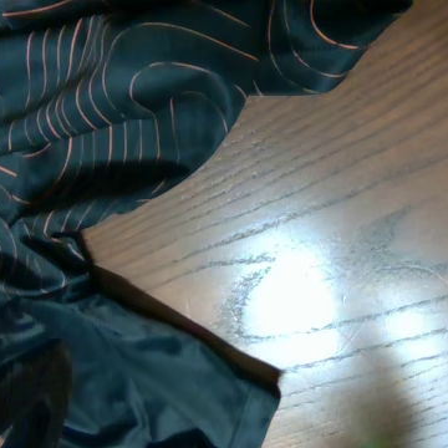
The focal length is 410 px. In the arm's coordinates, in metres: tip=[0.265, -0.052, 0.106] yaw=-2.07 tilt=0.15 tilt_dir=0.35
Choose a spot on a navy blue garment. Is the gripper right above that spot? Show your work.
Navy blue garment: at (56, 103)
Going straight down, the gripper lands at: (295, 215)
Error right in the image ≈ -0.120 m
Error up in the image ≈ 0.055 m
Image right, in the arm's axes = (cos(yaw), sin(yaw)) = (cos(-2.07), sin(-2.07)) = (-0.479, -0.878)
Image up, in the arm's axes = (-sin(yaw), cos(yaw)) = (0.878, -0.479)
Move = error right × image right + error up × image up = -0.120 × (-0.479, -0.878) + 0.055 × (0.878, -0.479) = (0.106, 0.079) m
Goal = tip + move = (0.265, -0.052) + (0.106, 0.079) = (0.371, 0.027) m
Length of the move = √(0.106² + 0.079²) = 0.132 m
Lined up (within 0.02 m)? 0.132 ≥ 0.02, so no
